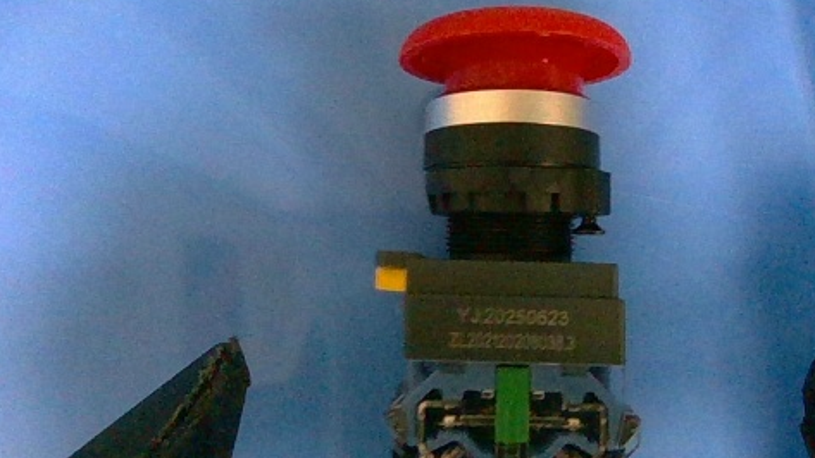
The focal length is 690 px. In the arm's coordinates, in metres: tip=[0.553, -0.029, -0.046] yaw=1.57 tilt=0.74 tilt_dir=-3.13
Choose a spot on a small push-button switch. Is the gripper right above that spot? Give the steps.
Small push-button switch: at (514, 214)
Where the gripper would land: (512, 349)
Gap right in the picture: about 0.000 m
Gap up in the picture: about 0.019 m
Picture right, in the arm's axes = (cos(yaw), sin(yaw)) = (cos(1.57), sin(1.57)) = (0.001, 1.000)
Picture up, in the arm's axes = (-sin(yaw), cos(yaw)) = (-1.000, 0.001)
Move = gap right * picture right + gap up * picture up = 0.000 * (0.001, 1.000) + 0.019 * (-1.000, 0.001) = (-0.019, 0.000) m
Target = tip + move = (0.553, -0.029) + (-0.019, 0.000) = (0.534, -0.029) m
Distance to move = sqrt((-0.019)^2 + 0.000^2) = 0.019 m
Lined up (within 0.02 m)? 0.019 < 0.02, so yes
